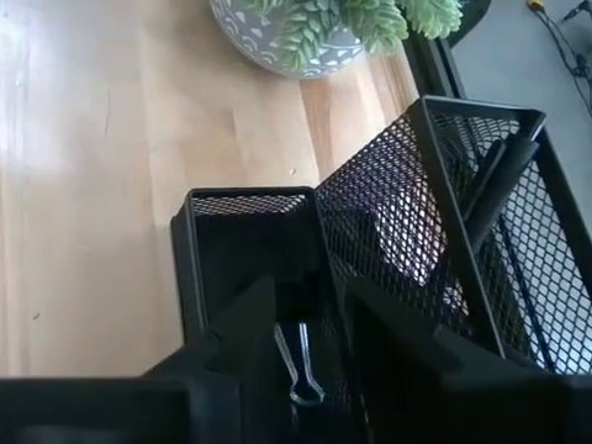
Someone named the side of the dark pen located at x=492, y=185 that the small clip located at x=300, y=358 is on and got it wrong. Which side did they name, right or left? right
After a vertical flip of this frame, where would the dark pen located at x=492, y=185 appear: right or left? right
